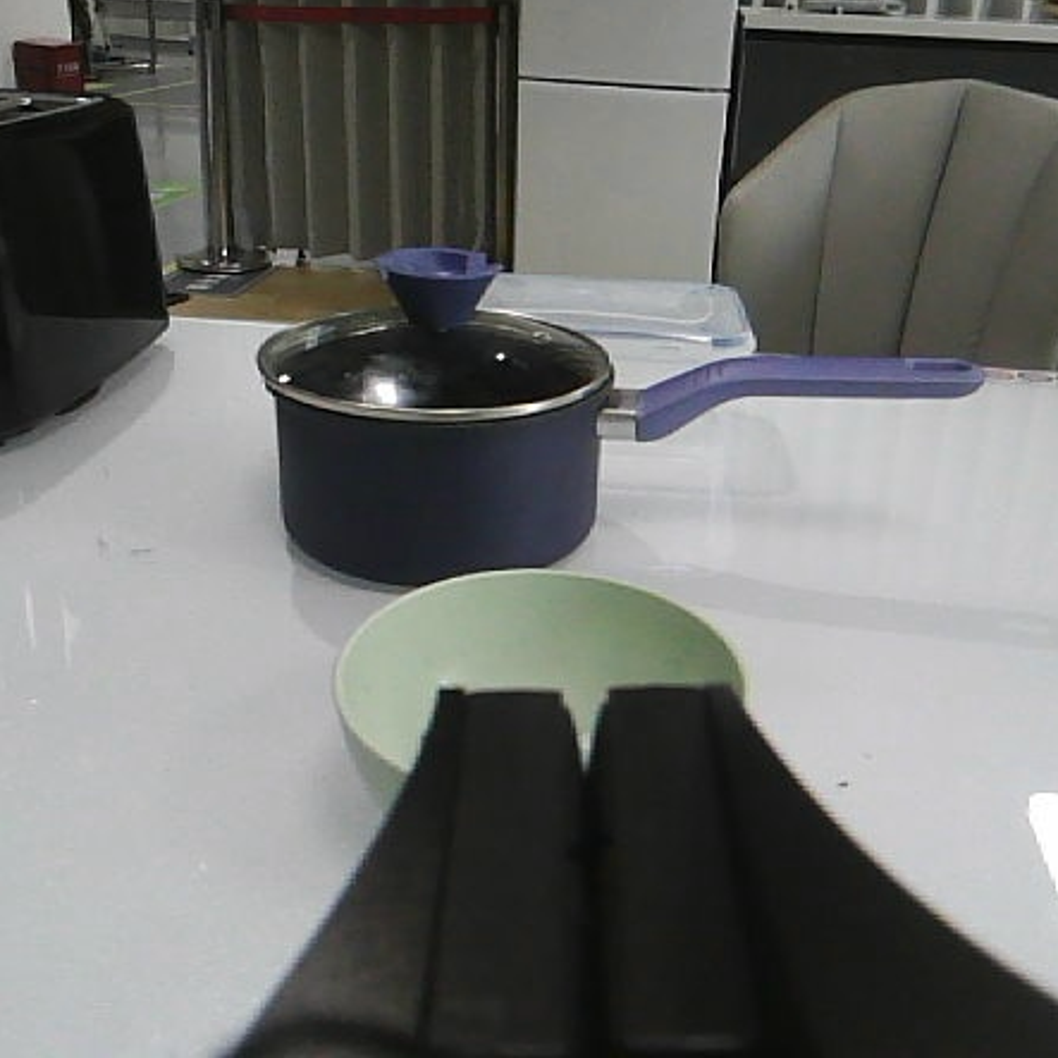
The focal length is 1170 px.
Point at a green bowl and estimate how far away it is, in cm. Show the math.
Location: (567, 634)
Endpoints: (340, 708), (703, 620)
Apparent span = √((703 − 340)² + (708 − 620)²) = 374 px
Physical span ≈ 13.2 cm
Distance = focal length × physical span ÷ apparent span = 1170 × 13.2 ÷ 374 = 41.3 cm
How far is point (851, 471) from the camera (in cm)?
71.4
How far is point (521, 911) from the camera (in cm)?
8.1
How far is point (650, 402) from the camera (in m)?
0.589
